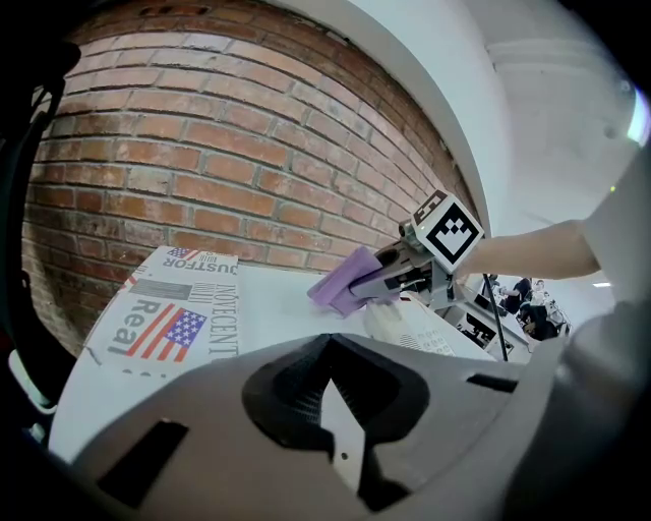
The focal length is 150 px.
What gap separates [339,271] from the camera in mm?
221

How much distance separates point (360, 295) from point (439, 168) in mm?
760

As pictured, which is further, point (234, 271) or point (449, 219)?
point (234, 271)

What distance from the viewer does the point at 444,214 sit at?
0.138m

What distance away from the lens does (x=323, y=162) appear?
35.2 centimetres

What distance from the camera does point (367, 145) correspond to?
1.248ft

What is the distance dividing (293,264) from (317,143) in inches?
12.71

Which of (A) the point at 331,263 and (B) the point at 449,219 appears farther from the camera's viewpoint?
(A) the point at 331,263

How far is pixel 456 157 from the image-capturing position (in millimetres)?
523

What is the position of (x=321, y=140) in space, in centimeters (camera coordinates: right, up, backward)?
(-1.3, 29.5, -32.5)

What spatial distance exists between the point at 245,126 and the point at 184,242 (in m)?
0.289

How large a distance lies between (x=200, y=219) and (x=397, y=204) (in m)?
0.603

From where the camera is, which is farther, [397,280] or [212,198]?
[212,198]

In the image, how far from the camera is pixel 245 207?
31.5 cm

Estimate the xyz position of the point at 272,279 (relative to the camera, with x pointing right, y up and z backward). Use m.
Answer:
(-0.131, -0.047, -0.354)

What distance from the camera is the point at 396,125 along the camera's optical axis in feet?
1.270

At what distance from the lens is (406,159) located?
1.511 ft

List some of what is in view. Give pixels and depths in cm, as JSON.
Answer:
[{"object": "phone", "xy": [409, 333], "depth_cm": 22.8}, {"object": "cloth", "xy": [344, 279], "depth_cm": 21.9}]
